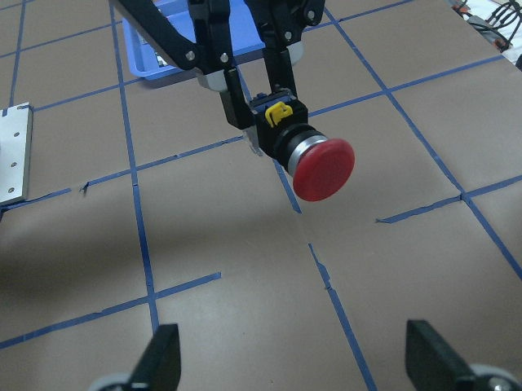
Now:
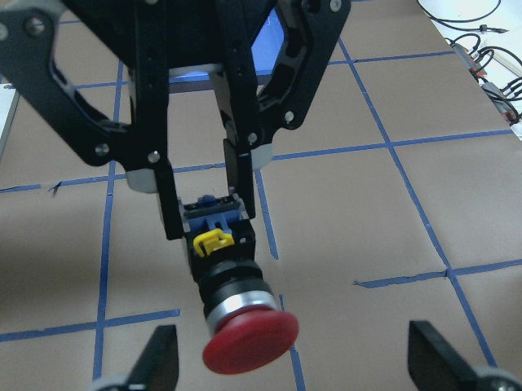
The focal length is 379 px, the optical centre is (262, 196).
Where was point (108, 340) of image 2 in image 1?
[162, 309]
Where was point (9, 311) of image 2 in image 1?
[67, 301]
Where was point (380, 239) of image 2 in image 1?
[393, 177]
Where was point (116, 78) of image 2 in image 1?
[116, 80]
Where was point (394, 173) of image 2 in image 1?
[396, 117]
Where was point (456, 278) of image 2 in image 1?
[471, 199]
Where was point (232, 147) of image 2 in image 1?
moved
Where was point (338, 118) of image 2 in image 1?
[334, 76]
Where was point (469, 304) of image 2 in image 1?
[487, 220]
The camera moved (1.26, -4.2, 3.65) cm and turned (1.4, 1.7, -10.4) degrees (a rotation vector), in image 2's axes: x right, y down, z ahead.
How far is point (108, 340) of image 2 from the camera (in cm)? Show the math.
In image 1: (162, 309)
Lens distortion: small
Corrected for the turn = (162, 309) rotated by (-1.4, -1.7, 10.4) degrees = (129, 299)
Parallax in y = 299 - 340 = -41 px
Pixels from centre = 299 - 196 = 103 px
Depth = (focal length · move down - pixels from centre · move ahead) / parallax = (379 · (-4.2) - 103 · 3.65) / (-41) = (-1591.8 - 375.95) / (-41) = -1967.75 / (-41) = 48.0 cm
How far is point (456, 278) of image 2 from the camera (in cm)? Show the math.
In image 1: (471, 199)
Lens distortion: small
Corrected for the turn = (471, 199) rotated by (-1.4, -1.7, 10.4) degrees = (452, 244)
Parallax in y = 244 - 278 = -34 px
Pixels from centre = 244 - 196 = 48 px
Depth = (focal length · move down - pixels from centre · move ahead) / parallax = (379 · (-4.2) - 48 · 3.65) / (-34) = (-1591.8 - 175.2) / (-34) = -1767 / (-34) = 52.0 cm
